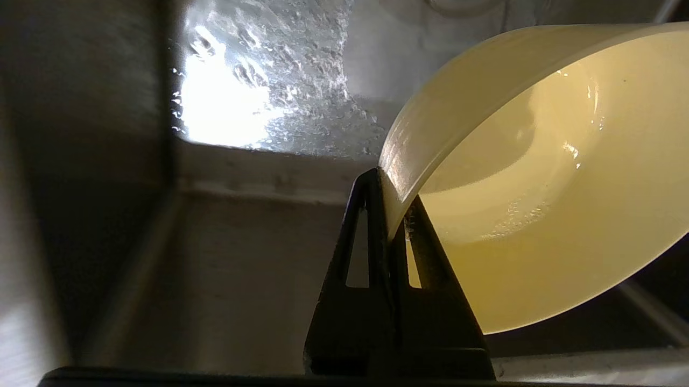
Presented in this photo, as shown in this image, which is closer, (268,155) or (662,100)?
(662,100)

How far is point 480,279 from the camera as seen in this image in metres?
0.161

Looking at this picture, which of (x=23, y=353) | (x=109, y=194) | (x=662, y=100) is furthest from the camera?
(x=109, y=194)

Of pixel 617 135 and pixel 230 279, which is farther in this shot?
pixel 230 279

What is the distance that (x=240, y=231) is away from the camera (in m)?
0.332

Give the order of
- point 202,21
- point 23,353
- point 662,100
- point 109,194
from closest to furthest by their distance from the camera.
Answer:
point 662,100 → point 23,353 → point 109,194 → point 202,21

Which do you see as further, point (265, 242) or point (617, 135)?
point (265, 242)

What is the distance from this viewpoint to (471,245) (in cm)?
17.0

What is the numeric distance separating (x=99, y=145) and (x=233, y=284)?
0.462 ft

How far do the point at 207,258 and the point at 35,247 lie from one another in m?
0.154

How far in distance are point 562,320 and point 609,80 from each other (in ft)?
0.881

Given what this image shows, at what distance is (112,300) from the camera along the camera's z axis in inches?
8.84

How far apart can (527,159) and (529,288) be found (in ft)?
0.190

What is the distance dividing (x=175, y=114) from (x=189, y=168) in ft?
0.179

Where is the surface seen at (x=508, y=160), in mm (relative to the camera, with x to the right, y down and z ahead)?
(74, -19, 158)

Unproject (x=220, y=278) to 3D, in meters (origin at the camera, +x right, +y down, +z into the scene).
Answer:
(-0.102, 0.063, 0.285)

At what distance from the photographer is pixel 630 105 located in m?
0.127

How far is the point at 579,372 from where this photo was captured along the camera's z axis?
0.280 metres

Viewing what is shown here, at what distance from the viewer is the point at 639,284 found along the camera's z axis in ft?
1.223

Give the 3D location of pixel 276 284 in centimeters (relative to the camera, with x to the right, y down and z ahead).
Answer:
(-5.8, 7.0, 29.3)

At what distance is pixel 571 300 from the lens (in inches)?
5.73

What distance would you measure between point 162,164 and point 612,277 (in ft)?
1.105

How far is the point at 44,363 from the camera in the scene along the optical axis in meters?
0.162
